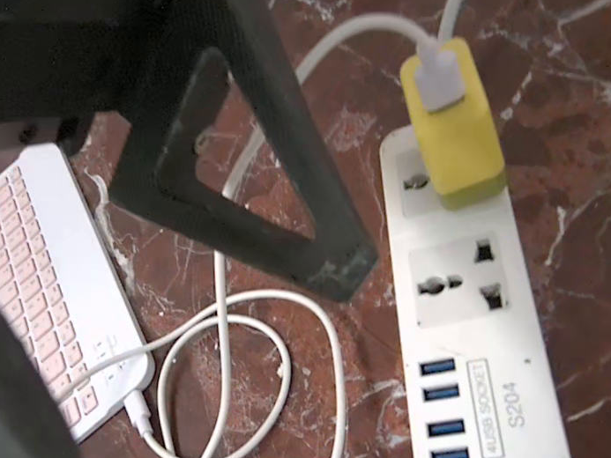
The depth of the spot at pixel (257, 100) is 14.1 cm.
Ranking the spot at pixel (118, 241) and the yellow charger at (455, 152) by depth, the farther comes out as the spot at pixel (118, 241).
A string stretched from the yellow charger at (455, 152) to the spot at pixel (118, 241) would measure 22.8 cm.
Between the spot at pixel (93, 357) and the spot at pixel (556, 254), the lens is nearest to the spot at pixel (556, 254).
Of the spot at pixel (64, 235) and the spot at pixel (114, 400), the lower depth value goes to the spot at pixel (114, 400).
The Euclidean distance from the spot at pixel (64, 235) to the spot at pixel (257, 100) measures 28.9 cm.
